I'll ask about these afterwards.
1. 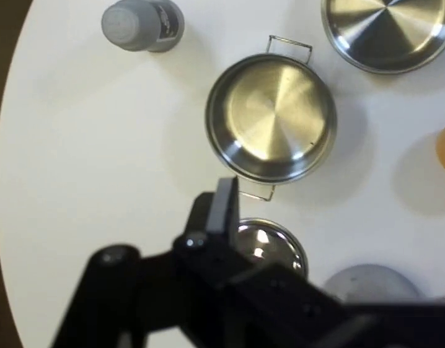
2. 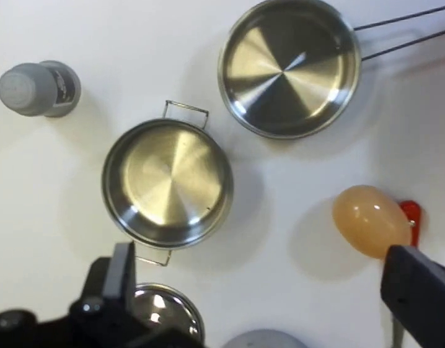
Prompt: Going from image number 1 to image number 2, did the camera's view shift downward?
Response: no

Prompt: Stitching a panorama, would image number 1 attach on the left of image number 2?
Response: yes

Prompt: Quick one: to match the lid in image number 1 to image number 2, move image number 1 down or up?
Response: down

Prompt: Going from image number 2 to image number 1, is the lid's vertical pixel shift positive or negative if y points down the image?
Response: negative

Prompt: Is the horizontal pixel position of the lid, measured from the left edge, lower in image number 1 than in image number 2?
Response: no

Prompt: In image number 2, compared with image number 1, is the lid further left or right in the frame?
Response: left

